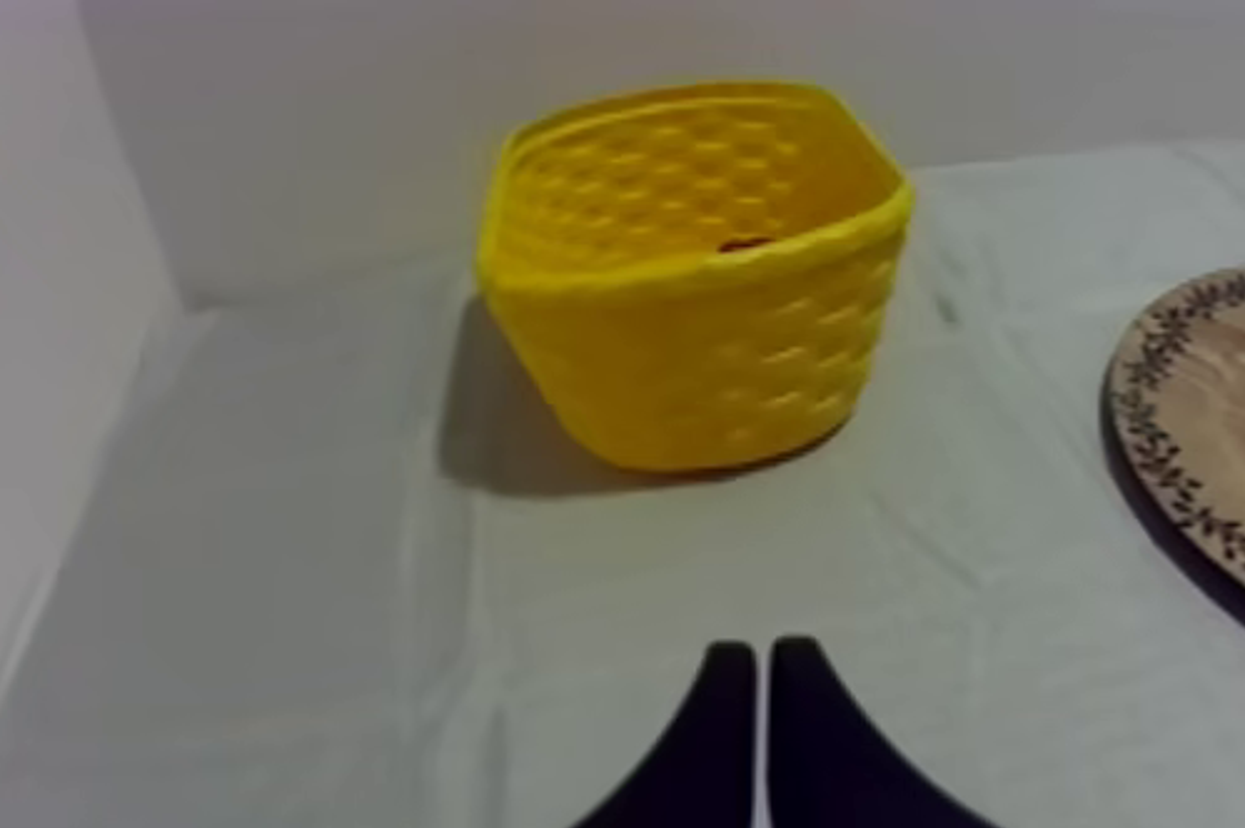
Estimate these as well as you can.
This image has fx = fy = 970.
the basket at column 694, row 278 real width (meters)	0.176
the basket at column 694, row 278 distance to camera (meters)	0.369
